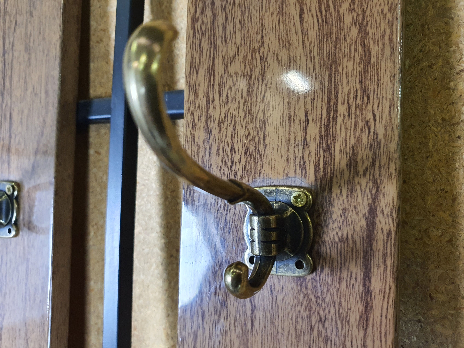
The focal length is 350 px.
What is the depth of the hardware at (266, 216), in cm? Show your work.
Edges: (147, 22), (287, 276)
Physical size: about 10.2 cm
Size in the image = sqrt((287 - 147)^2 + (276 - 22)^2) = 290 px
Distance from the camera = focal length * physical size / size in the image = 350 * 10.2 / 290 = 12.3 cm
